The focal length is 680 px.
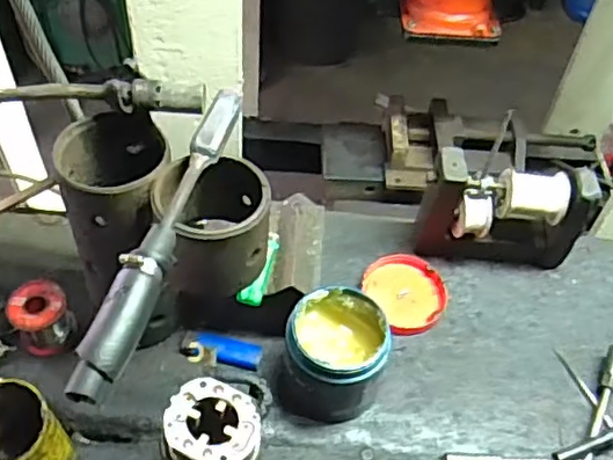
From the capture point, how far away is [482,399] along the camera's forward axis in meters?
0.675

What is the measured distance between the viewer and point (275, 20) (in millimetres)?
2507

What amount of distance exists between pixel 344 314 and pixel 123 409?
22.9cm

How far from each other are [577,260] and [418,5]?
384mm

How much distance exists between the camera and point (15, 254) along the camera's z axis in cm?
75.3

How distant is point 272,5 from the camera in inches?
98.16

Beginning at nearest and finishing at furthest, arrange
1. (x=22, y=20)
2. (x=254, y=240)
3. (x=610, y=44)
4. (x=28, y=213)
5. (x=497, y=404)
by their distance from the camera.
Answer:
1. (x=254, y=240)
2. (x=22, y=20)
3. (x=497, y=404)
4. (x=28, y=213)
5. (x=610, y=44)

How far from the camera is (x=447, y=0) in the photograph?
868 mm

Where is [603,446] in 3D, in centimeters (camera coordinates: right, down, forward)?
(27.6, 20.1, 62.8)

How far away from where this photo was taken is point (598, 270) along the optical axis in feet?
2.598

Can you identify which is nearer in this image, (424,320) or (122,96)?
(122,96)

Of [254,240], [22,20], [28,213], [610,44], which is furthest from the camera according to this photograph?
[610,44]

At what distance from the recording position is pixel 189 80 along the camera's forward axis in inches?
32.53

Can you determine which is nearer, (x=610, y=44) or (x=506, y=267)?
(x=506, y=267)

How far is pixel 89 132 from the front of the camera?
56.1cm

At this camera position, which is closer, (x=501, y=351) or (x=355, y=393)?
(x=355, y=393)

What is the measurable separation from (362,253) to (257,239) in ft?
0.951

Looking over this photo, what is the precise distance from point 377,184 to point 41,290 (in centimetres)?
58.2

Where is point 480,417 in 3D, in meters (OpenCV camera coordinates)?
(0.170, 0.183, 0.661)

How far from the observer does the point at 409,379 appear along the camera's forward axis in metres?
0.684

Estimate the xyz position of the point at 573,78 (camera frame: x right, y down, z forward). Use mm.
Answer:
(480, -273, 1216)

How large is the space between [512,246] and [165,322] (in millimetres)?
392

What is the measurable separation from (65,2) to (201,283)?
6.235ft
